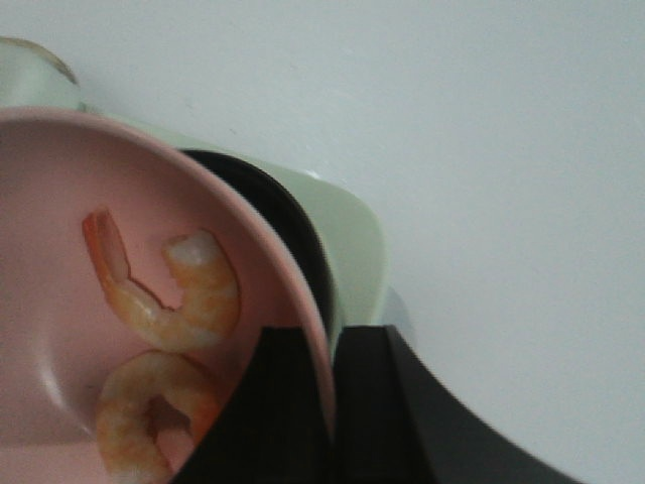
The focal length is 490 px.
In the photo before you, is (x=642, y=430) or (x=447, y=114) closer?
(x=642, y=430)

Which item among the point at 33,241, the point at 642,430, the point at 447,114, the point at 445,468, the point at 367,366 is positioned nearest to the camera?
the point at 445,468

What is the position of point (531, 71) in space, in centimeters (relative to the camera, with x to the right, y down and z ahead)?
(14.1, -10.6, 33.3)

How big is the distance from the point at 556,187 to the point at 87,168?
266 mm

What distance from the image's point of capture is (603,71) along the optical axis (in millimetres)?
325

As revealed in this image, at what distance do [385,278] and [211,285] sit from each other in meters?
0.167

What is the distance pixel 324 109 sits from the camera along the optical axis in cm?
34.4

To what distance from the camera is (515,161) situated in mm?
311

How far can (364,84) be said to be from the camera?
34.7cm

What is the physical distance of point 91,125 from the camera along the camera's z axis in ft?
0.402

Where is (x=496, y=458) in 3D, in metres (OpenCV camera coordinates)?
(0.024, 0.031, 0.069)

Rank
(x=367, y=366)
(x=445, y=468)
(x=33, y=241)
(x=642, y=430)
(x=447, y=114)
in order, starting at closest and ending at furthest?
(x=445, y=468) < (x=367, y=366) < (x=33, y=241) < (x=642, y=430) < (x=447, y=114)

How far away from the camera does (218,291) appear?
0.146m

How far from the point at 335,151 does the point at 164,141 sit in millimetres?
115

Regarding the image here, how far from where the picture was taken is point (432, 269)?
0.963 feet

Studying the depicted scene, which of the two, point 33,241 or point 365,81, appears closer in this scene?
point 33,241

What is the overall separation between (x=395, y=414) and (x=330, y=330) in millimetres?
93

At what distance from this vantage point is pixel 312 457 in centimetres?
7.4

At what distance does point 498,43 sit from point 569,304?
18.2 centimetres

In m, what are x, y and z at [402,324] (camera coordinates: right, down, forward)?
(0.047, 0.053, 0.284)

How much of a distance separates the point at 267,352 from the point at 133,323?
68 millimetres

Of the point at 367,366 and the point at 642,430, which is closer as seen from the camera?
the point at 367,366

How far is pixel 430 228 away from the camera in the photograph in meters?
0.303
